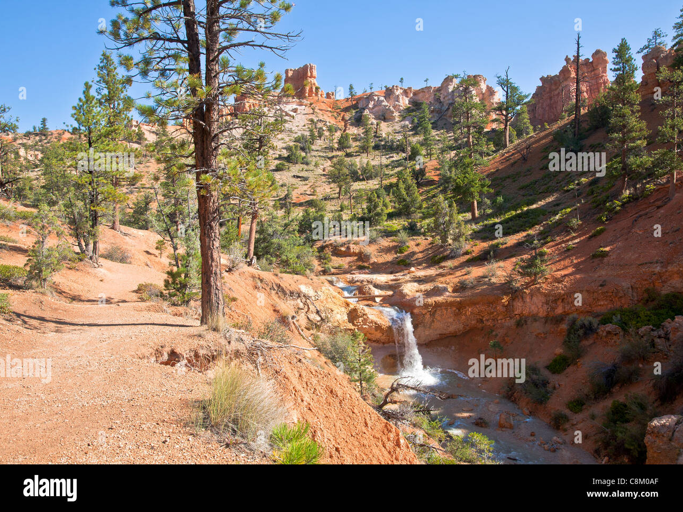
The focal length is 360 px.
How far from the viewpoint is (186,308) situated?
1142 centimetres

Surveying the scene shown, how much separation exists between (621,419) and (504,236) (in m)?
16.1

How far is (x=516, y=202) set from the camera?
3156cm

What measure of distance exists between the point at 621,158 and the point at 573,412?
672 inches

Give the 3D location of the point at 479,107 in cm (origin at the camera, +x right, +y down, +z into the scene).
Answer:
(1556, -1679, 4022)

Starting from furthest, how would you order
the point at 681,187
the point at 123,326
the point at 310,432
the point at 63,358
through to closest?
the point at 681,187 → the point at 123,326 → the point at 63,358 → the point at 310,432

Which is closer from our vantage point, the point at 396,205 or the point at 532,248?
the point at 532,248

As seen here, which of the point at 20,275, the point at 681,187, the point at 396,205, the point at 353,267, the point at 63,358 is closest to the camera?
the point at 63,358

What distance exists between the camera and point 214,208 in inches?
284

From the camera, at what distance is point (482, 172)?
141ft

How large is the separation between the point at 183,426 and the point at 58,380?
2719 mm

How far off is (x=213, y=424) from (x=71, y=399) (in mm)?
2156

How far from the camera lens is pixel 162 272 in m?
21.2

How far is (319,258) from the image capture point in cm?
3167

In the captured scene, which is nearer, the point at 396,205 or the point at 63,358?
the point at 63,358

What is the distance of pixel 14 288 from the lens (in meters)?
10.5

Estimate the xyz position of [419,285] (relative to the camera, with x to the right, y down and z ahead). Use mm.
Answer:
(4794, 1841, 21901)

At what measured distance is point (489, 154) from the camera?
49449 millimetres

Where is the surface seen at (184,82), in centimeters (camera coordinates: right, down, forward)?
(-271, -300, 615)

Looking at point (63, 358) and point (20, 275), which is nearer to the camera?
point (63, 358)

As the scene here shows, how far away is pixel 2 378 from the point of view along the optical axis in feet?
17.8

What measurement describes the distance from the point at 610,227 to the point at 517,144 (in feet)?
105
